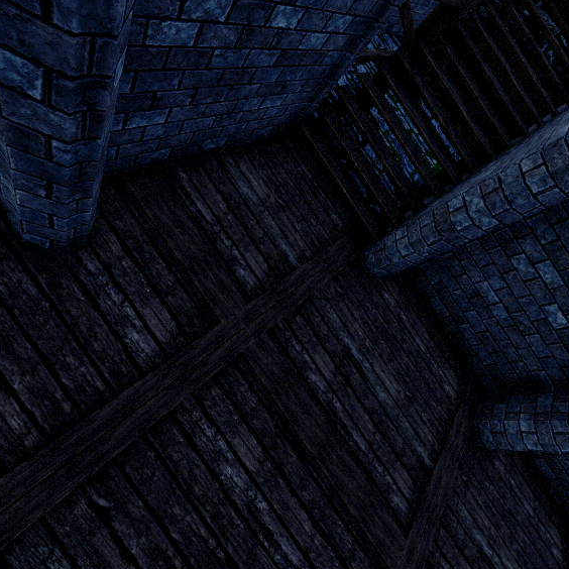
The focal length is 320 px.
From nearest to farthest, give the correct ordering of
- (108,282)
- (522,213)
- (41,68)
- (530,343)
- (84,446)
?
(41,68) < (84,446) < (108,282) < (522,213) < (530,343)

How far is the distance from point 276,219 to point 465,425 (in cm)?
394

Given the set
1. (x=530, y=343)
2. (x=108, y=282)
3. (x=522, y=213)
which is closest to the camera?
(x=108, y=282)

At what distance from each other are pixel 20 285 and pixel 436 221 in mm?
3908

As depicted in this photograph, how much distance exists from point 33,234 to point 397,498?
4242 mm

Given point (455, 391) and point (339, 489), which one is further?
point (455, 391)

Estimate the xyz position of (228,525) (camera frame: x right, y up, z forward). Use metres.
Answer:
(-0.44, -1.90, 2.65)

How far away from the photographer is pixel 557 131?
3284mm

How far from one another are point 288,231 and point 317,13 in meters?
2.13

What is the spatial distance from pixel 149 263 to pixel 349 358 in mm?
2447

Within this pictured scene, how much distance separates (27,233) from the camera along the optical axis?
2314 millimetres

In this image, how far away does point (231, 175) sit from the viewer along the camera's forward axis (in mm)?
3795

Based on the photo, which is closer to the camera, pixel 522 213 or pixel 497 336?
pixel 522 213

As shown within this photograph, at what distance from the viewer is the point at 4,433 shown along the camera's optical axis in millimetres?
2148

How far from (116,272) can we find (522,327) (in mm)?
4944

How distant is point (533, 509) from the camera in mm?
4867

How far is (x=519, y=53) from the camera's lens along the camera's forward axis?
494 centimetres

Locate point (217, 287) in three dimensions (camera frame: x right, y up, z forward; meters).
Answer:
(-0.65, -0.02, 3.21)

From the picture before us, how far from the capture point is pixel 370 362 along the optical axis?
13.3 feet

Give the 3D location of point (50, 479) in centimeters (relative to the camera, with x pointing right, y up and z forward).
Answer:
(-148, -124, 217)

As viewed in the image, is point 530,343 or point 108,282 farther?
point 530,343

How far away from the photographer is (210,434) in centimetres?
279

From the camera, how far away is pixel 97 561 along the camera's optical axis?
2.19 m
